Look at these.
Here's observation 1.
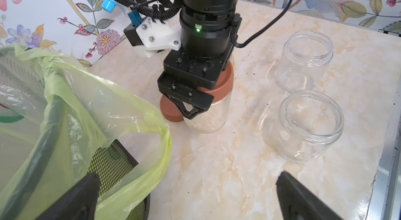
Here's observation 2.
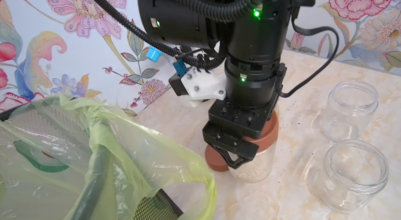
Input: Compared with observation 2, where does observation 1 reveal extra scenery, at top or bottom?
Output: Bottom.
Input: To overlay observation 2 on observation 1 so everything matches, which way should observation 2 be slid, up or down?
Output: Up.
